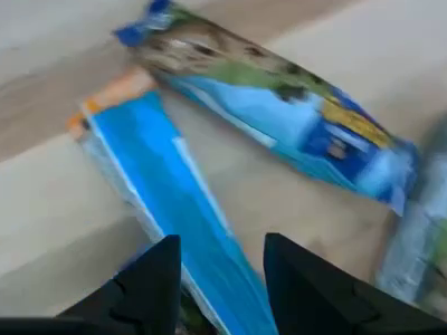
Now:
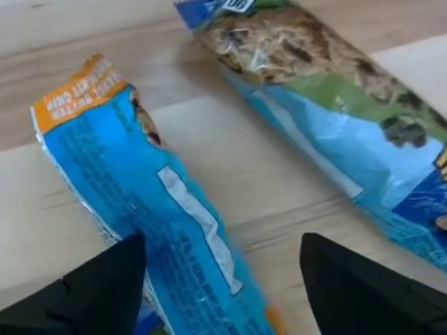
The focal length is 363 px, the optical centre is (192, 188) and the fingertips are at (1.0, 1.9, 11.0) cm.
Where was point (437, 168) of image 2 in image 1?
[321, 114]
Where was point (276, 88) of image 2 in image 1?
[195, 78]
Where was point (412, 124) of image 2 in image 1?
[299, 87]
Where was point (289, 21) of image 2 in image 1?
[196, 30]
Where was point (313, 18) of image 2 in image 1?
[208, 25]
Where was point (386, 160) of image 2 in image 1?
[285, 115]
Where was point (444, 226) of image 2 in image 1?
[338, 156]
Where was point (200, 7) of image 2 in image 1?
[133, 31]
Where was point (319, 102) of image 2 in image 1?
[226, 81]
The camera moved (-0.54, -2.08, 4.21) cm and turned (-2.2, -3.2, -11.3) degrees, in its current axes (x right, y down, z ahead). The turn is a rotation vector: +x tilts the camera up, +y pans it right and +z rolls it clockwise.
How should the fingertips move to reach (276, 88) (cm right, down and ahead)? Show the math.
In image 1: (195, 78)
Lens distortion: small
Without the rotation = (195, 78) rotated by (2.2, 3.2, 11.3) degrees = (239, 67)
Disparity in x = 239 - 276 = -37 px
Pixels from centre = 239 - 192 = 47 px
Depth = (focal length * move right - pixels from centre * move ahead) / disparity = (363 * (-0.54) - 47 * 4.21) / (-37) = (-196.02 - 197.87) / (-37) = -393.89 / (-37) = 10.6 cm
Right of the camera = (x - centre x) * depth / focal length = (276 - 192) * 10.6 / 363 = 2.5 cm
Down from the camera = (y - centre y) * depth / focal length = (88 - 188) * 10.6 / 363 = -2.9 cm
From the fingertips = (right, down, depth) - fingertips = (2.5, -2.9, 10.6) - (1.0, 1.9, 11.0) = (1.5, -4.8, -0.4) cm
Between the fingers? no
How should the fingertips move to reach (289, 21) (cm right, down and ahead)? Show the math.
In image 1: (196, 30)
Lens distortion: small
Without the rotation = (196, 30) rotated by (2.2, 3.2, 11.3) degrees = (249, 18)
Disparity in x = 249 - 289 = -40 px
Pixels from centre = 249 - 192 = 57 px
Depth = (focal length * move right - pixels from centre * move ahead) / disparity = (363 * (-0.54) - 57 * 4.21) / (-40) = (-196.02 - 239.97) / (-40) = -435.99 / (-40) = 10.9 cm
Right of the camera = (x - centre x) * depth / focal length = (289 - 192) * 10.9 / 363 = 2.9 cm
Down from the camera = (y - centre y) * depth / focal length = (21 - 188) * 10.9 / 363 = -5.0 cm
From the fingertips = (right, down, depth) - fingertips = (2.9, -5.0, 10.9) - (1.0, 1.9, 11.0) = (1.9, -6.9, -0.1) cm
Between the fingers? no
